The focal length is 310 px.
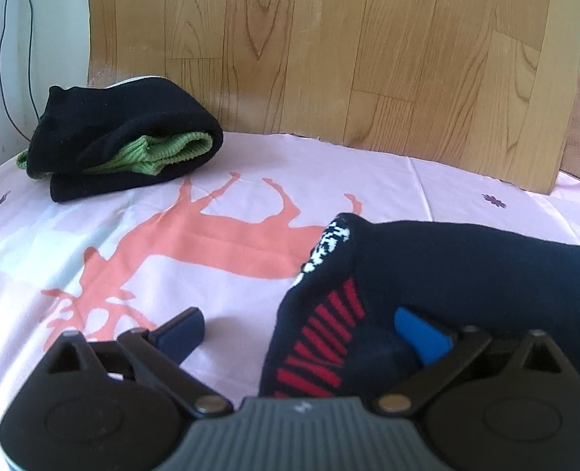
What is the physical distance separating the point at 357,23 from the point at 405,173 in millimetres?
198

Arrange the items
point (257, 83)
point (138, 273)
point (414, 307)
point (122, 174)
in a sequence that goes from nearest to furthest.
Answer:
1. point (414, 307)
2. point (138, 273)
3. point (122, 174)
4. point (257, 83)

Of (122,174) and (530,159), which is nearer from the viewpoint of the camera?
(122,174)

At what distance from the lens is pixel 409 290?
0.141m

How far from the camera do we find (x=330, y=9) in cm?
30.5

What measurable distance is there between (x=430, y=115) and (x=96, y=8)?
524mm

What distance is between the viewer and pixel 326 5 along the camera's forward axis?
0.302 metres

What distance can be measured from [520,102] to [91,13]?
2.145 feet

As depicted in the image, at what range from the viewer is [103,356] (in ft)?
0.262

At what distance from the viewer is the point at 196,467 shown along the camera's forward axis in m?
0.040

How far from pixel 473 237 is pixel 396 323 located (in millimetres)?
65

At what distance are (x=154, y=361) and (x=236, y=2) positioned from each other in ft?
1.335

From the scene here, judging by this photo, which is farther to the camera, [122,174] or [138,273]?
[122,174]

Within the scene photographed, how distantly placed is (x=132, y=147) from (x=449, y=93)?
0.380m

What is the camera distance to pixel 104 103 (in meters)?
0.259

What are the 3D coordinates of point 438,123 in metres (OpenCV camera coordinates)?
(0.201, -0.154, 0.370)

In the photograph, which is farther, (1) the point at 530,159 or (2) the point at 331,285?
(1) the point at 530,159

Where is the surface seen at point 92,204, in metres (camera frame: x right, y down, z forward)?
(-0.171, -0.027, 0.229)

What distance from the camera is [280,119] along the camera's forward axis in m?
0.403

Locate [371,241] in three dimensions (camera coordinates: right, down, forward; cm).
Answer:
(4.1, 0.3, 15.4)

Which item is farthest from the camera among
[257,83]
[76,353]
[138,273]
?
[257,83]

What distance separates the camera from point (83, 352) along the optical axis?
72mm

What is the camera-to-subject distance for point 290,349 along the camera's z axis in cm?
11.9
